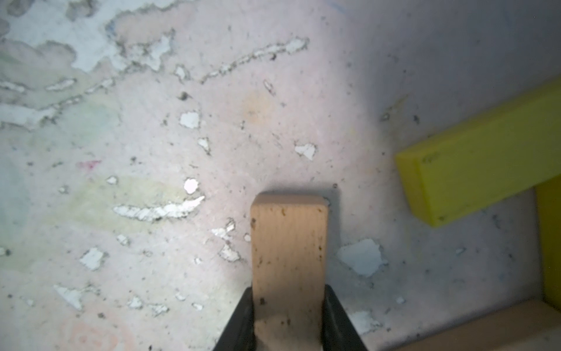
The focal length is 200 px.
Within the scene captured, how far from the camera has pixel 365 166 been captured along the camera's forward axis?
0.084 m

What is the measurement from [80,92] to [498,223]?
0.609ft

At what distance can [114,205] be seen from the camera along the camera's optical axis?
0.087m

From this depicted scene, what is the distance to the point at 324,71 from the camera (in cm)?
7.7

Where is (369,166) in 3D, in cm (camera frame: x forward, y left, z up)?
(8.4, -3.7, 0.6)

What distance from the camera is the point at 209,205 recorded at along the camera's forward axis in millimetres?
88

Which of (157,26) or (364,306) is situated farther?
(364,306)

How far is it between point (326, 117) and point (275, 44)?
0.107 ft

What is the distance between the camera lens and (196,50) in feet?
0.249

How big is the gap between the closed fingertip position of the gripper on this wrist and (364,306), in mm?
41

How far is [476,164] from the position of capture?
7.0 centimetres

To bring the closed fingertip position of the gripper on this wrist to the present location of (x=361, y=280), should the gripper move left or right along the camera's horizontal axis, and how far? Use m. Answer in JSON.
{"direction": "right", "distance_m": 0.037}

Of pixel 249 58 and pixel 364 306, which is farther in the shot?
pixel 364 306

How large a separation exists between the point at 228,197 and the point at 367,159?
62 mm

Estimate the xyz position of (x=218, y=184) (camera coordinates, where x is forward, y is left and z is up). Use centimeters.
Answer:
(8.6, 2.8, -0.1)

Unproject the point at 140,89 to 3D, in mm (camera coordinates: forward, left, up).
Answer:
(78, 56, 34)

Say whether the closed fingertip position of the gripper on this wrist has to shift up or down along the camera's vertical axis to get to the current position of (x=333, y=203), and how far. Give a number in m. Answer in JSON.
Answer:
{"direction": "up", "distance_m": 0.041}

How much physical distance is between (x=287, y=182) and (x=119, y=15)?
0.284 feet

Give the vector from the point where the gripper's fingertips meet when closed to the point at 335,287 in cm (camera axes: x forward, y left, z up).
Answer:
(0.0, -2.5, 0.3)

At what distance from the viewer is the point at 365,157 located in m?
0.084

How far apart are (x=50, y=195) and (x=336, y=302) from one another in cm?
12.9

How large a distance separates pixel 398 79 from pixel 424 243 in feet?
0.225

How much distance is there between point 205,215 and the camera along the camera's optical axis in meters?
0.088

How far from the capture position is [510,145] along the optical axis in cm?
6.8
